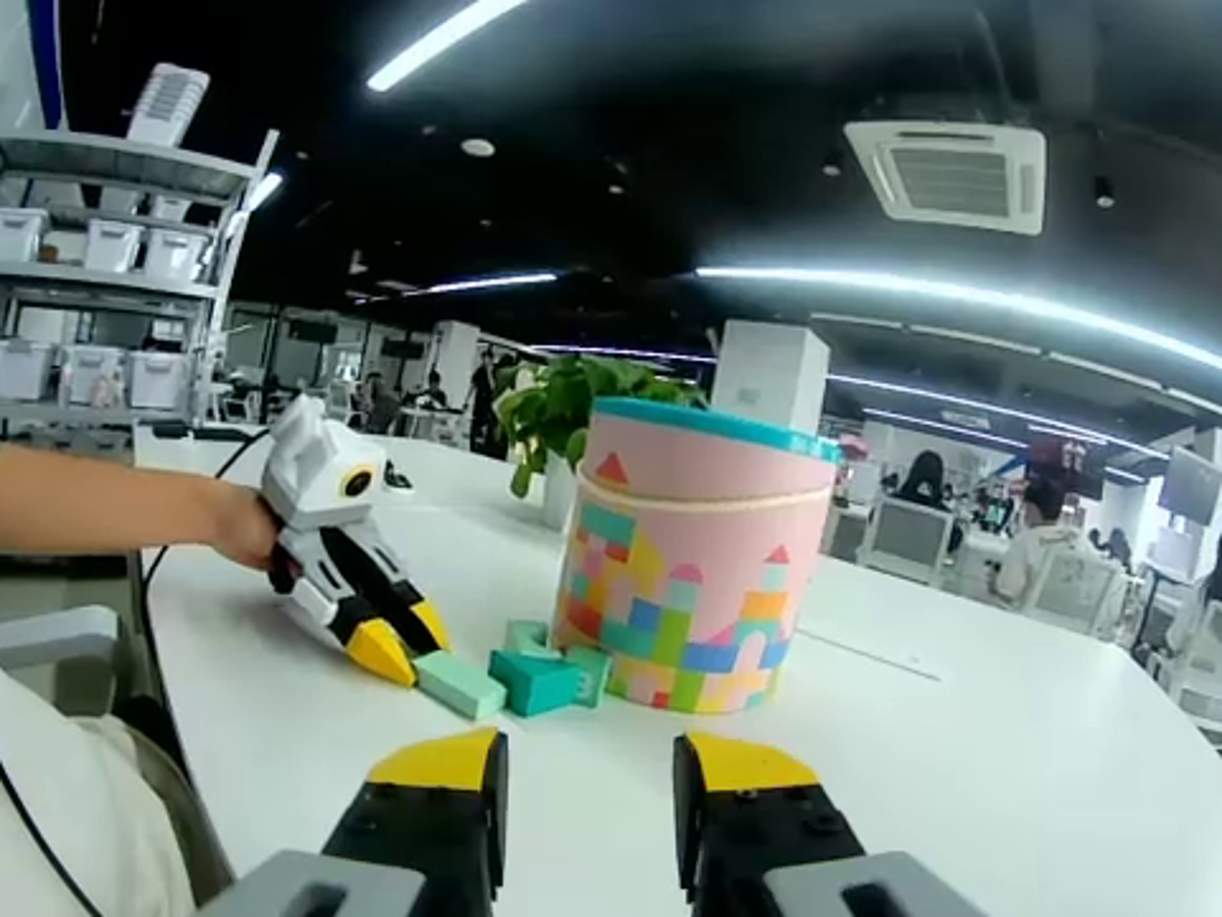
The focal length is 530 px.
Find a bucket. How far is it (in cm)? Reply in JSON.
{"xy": [699, 509], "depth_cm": 32.8}
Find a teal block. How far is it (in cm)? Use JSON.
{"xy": [445, 676], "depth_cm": 31.3}
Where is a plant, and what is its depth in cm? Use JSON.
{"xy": [547, 415], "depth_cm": 80.1}
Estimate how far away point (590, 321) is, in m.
5.462
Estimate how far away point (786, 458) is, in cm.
32.2
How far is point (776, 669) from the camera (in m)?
0.370
